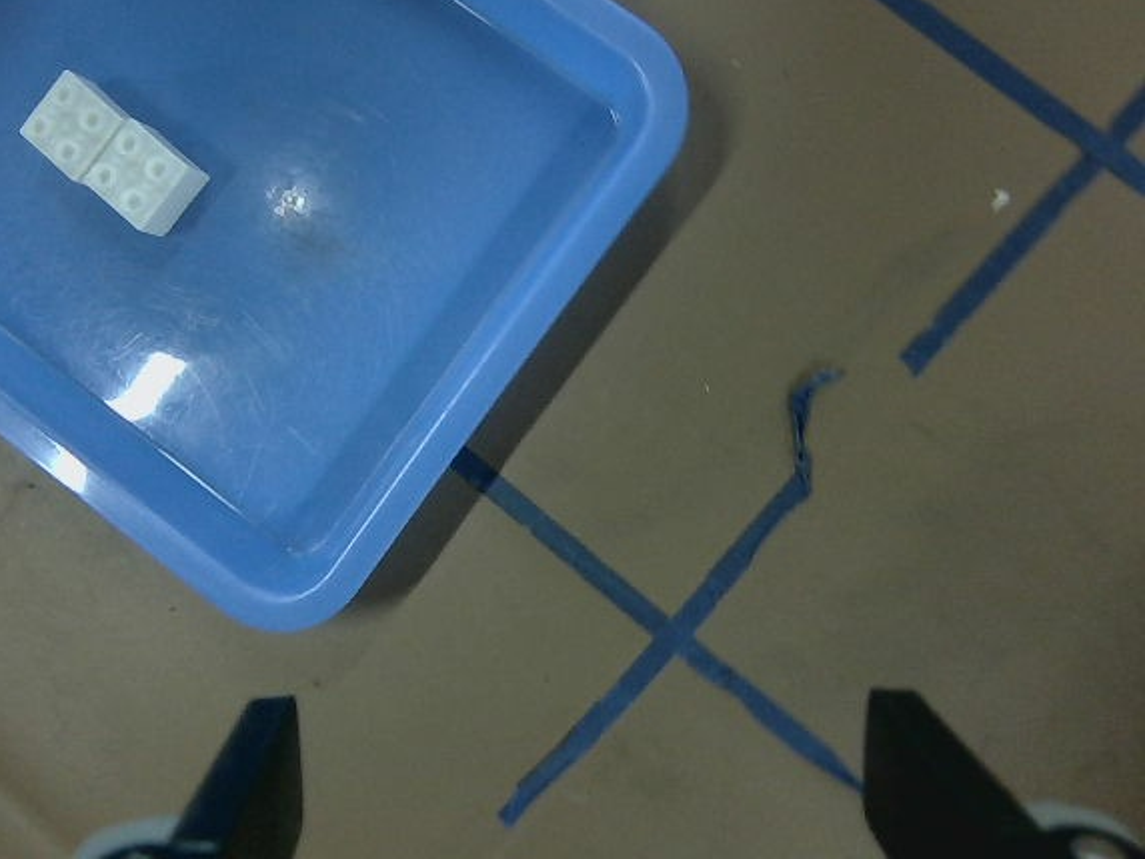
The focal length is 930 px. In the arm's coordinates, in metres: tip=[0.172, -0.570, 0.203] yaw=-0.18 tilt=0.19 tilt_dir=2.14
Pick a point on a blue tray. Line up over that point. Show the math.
Blue tray: at (427, 123)
Spot straight below the gripper: (609, 539)
Error right in the picture ≈ -0.067 m
Error up in the picture ≈ 0.165 m
Picture right, in the arm's axes = (cos(yaw), sin(yaw)) = (cos(-0.18), sin(-0.18)) = (0.984, -0.179)
Picture up, in the arm's axes = (-sin(yaw), cos(yaw)) = (0.179, 0.984)
Move = error right * picture right + error up * picture up = -0.067 * (0.984, -0.179) + 0.165 * (0.179, 0.984) = (-0.036, 0.174) m
Target = tip + move = (0.172, -0.570) + (-0.036, 0.174) = (0.136, -0.396) m
Distance to move = sqrt((-0.036)^2 + 0.174^2) = 0.178 m
Lined up before moving (within 0.02 m)? 0.178 >= 0.02, so no
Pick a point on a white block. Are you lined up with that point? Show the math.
White block: at (141, 177)
Spot straight below the gripper: (609, 539)
Error right in the picture ≈ -0.177 m
Error up in the picture ≈ 0.146 m
Picture right, in the arm's axes = (cos(yaw), sin(yaw)) = (cos(-0.18), sin(-0.18)) = (0.984, -0.179)
Picture up, in the arm's axes = (-sin(yaw), cos(yaw)) = (0.179, 0.984)
Move = error right * picture right + error up * picture up = -0.177 * (0.984, -0.179) + 0.146 * (0.179, 0.984) = (-0.148, 0.175) m
Target = tip + move = (0.172, -0.570) + (-0.148, 0.175) = (0.024, -0.395) m
Distance to move = sqrt((-0.148)^2 + 0.175^2) = 0.229 m
Lined up (within 0.02 m)? 0.229 >= 0.02, so no
